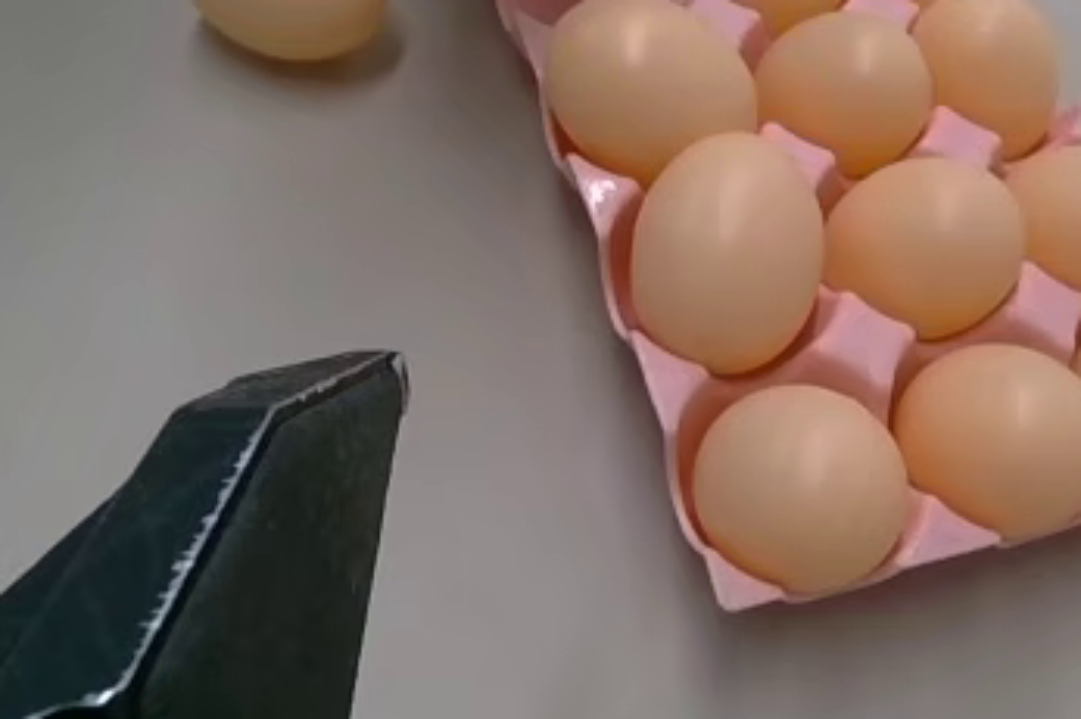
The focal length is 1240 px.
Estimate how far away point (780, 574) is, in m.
0.220
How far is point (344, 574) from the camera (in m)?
0.087
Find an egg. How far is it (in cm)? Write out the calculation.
Location: (799, 477)
Edge pixels: (705, 438), (897, 534)
Size in the image = sqrt((897 - 705)^2 + (534 - 438)^2) = 215 px
Actual size ≈ 3.9 cm
Depth = focal length * actual size / size in the image = 1240 * 3.9 / 215 = 22.5 cm
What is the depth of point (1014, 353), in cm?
24.8
